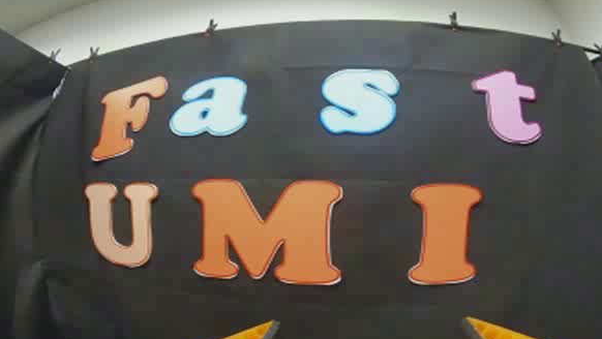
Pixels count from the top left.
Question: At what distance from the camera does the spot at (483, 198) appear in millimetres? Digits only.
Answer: 679

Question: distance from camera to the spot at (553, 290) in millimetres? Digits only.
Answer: 585

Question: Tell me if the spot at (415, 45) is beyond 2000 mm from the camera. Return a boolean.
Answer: false

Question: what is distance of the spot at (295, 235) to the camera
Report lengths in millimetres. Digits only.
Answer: 728

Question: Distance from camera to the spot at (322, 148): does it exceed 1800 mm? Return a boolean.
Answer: false

